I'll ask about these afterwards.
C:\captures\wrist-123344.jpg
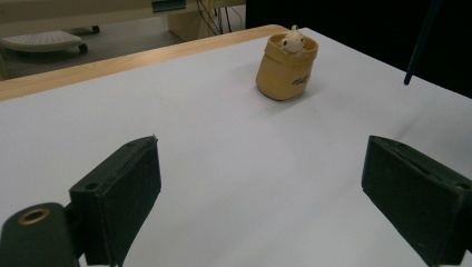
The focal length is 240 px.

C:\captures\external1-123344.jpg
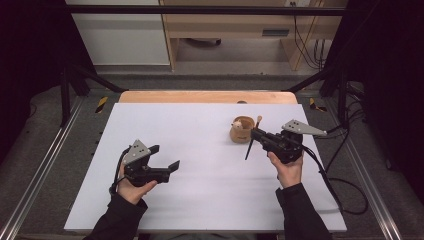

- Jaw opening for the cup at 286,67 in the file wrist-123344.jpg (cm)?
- around 7.4 cm
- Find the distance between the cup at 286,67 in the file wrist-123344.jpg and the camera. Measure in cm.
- around 33.0 cm
